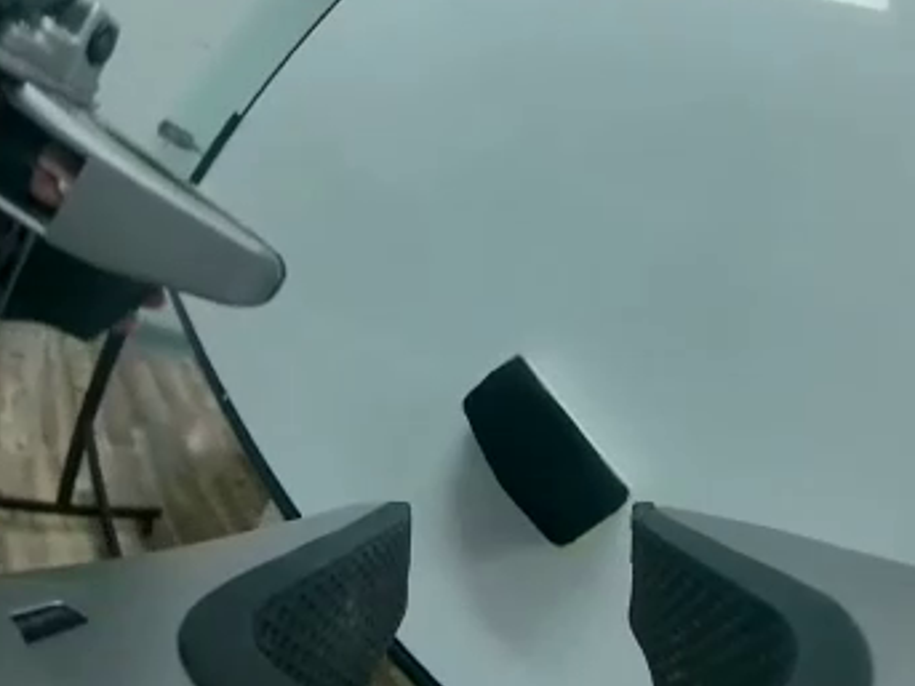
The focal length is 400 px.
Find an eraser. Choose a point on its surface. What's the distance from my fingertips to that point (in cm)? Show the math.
Where the fingertips would meet: at (491, 492), depth ≈ 10.7 cm
Eraser: at (542, 449), depth ≈ 21.6 cm
Ahead = object depth - fingertip depth = 21.6 - 10.7 = 10.9 cm
Right of the fingertips ≈ 2.2 cm
Down from the fingertips ≈ 2.9 cm
Straight-line distance = √(ahead² + right² + down²) = √(10.9² + 2.2² + 2.9²) = 11.5 cm
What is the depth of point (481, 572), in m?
0.233
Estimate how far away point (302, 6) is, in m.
1.432
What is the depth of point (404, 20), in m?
0.507
